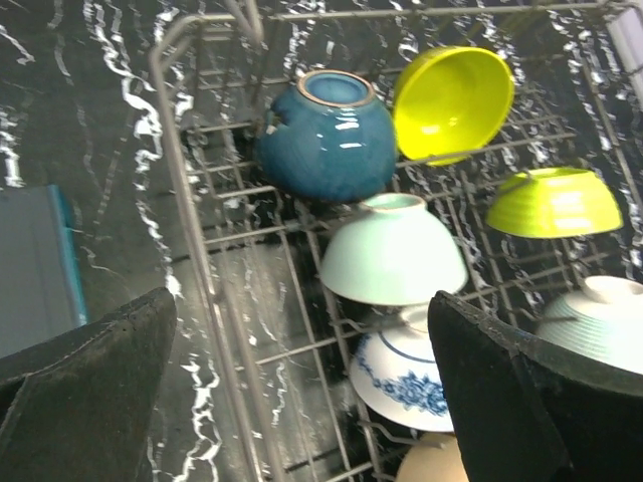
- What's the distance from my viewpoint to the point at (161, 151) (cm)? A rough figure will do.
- 41 cm
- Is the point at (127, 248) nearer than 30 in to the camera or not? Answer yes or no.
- yes
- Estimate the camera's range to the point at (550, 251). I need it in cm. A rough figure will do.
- 53 cm
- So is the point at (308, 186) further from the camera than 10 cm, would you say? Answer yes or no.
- yes
